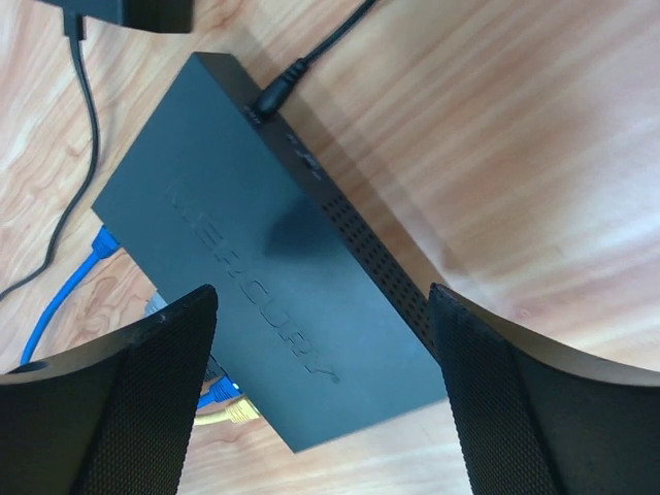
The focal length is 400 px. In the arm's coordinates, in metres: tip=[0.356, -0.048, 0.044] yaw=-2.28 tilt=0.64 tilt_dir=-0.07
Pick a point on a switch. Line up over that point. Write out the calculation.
Switch: pixel (237, 258)
Spot straight below the gripper: (329, 292)
Error right in the picture: about -0.042 m
Error up in the picture: about 0.007 m
Picture right, in the arm's axes = (cos(yaw), sin(yaw)) = (cos(-2.28), sin(-2.28)) = (-0.651, -0.759)
Picture up, in the arm's axes = (-sin(yaw), cos(yaw)) = (0.759, -0.651)
Move = error right * picture right + error up * picture up = -0.042 * (-0.651, -0.759) + 0.007 * (0.759, -0.651) = (0.033, 0.027) m
Goal = tip + move = (0.356, -0.048) + (0.033, 0.027) = (0.389, -0.021) m
Distance to move = sqrt(0.033^2 + 0.027^2) = 0.043 m
Already lined up (within 0.02 m)? 0.043 >= 0.02, so no
